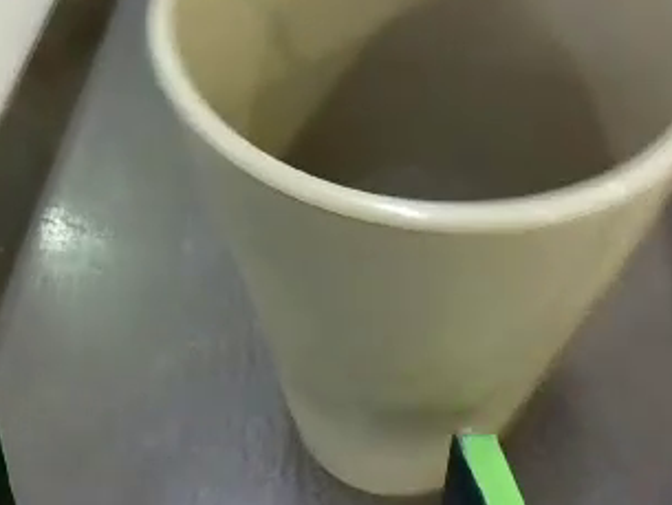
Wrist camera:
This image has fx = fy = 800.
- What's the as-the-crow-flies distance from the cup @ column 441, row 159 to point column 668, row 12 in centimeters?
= 8.6
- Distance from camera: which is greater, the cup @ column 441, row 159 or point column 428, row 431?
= cup @ column 441, row 159
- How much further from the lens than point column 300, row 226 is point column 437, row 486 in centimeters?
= 12.6
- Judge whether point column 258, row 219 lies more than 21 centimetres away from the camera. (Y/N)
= N
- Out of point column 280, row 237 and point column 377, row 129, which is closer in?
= point column 280, row 237
